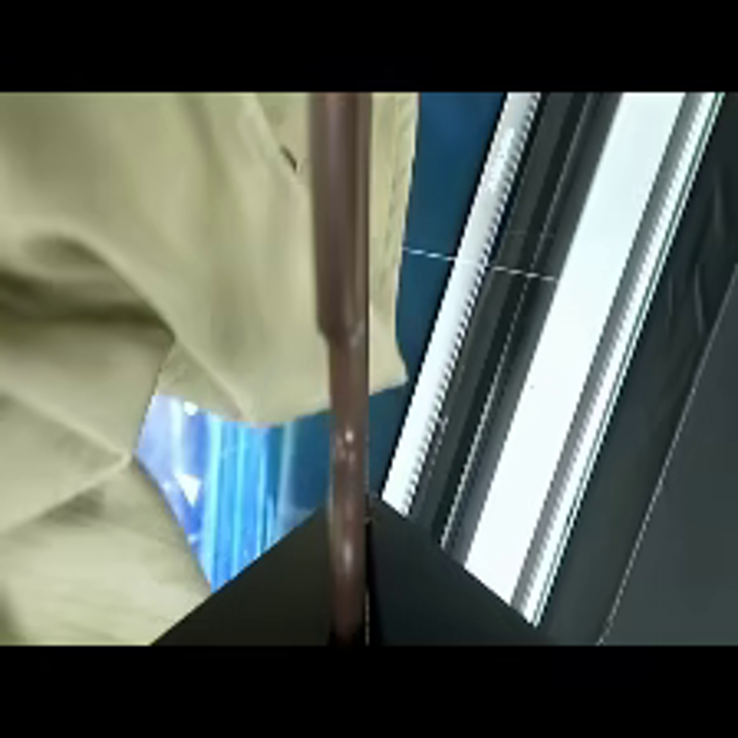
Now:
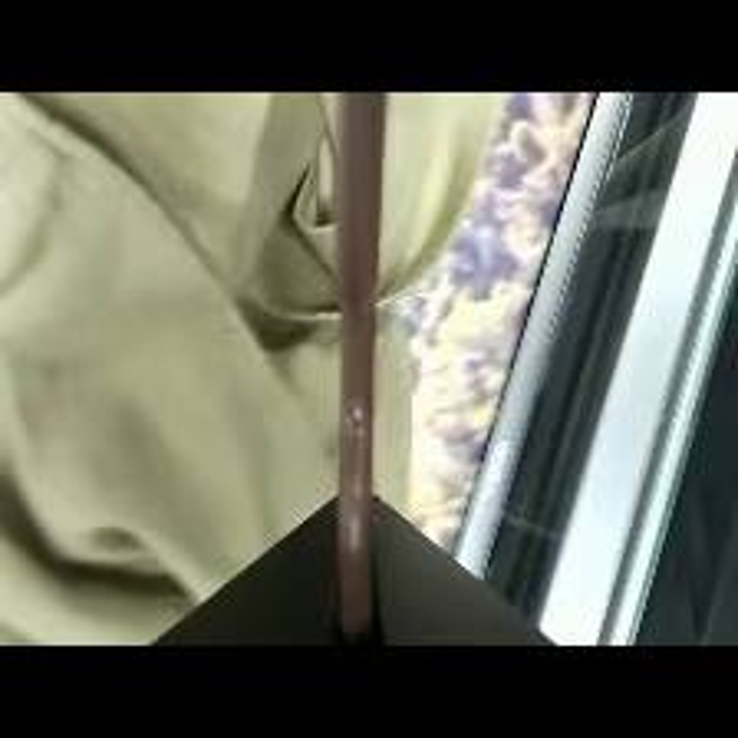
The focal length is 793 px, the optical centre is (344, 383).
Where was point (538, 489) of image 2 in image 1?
[547, 179]
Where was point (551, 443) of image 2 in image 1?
[563, 125]
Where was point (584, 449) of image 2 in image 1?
[599, 132]
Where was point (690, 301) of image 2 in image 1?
out of view
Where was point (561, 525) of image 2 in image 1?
[571, 219]
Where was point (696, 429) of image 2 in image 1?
[725, 104]
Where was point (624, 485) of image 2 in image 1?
[641, 173]
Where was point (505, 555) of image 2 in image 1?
[511, 252]
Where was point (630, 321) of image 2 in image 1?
out of view
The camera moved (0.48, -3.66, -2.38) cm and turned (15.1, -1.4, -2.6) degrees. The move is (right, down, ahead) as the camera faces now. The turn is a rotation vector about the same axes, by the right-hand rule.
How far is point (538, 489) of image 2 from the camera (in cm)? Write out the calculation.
Same point in image 1: (547, 179)
Lens distortion: small
With the camera's turn undone = (547, 179) rotated by (-15.1, 1.4, 2.6) degrees = (566, 401)
Parallax in y = 401 - 489 = -88 px
Pixels from centre = 401 - 383 = 18 px
Depth = (focal length × move down - pixels from centre × move ahead) / parallax = (793 × (-3.66) - 18 × (-2.38)) / (-88) = (-2902.38 - (-42.84)) / (-88) = -2859.54 / (-88) = 32.5 cm
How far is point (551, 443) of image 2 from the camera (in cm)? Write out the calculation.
Same point in image 1: (563, 125)
Lens distortion: small
With the camera's turn undone = (563, 125) rotated by (-15.1, 1.4, 2.6) degrees = (580, 352)
Parallax in y = 352 - 443 = -91 px
Pixels from centre = 352 - 383 = -31 px
Depth = (focal length × move down - pixels from centre × move ahead) / parallax = (793 × (-3.66) - (-31) × (-2.38)) / (-91) = (-2902.38 - 73.78) / (-91) = -2976.16 / (-91) = 32.7 cm
